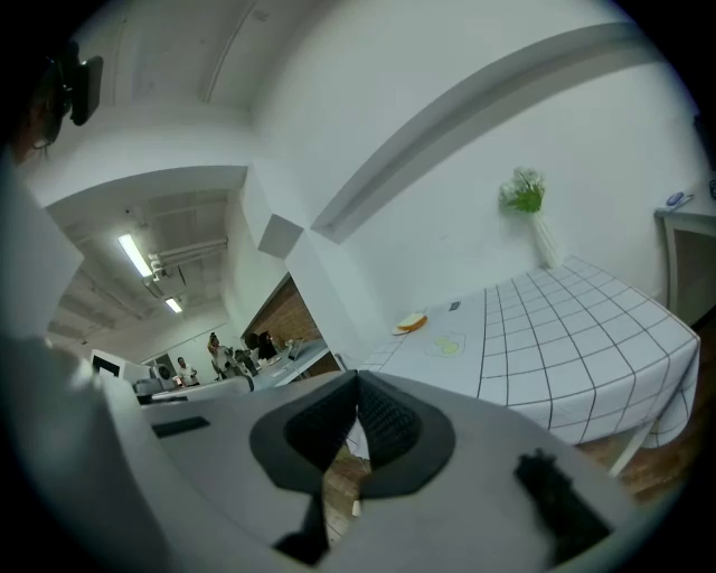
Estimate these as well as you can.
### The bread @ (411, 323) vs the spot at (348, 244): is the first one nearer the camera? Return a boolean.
True

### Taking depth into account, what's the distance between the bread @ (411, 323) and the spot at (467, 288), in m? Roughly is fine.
Approximately 0.32 m.

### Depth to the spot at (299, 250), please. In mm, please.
Approximately 1072 mm.

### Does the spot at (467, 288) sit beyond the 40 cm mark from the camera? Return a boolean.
True

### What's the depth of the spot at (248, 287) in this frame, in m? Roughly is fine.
Approximately 2.30 m.

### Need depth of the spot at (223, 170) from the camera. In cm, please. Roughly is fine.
Approximately 87 cm.

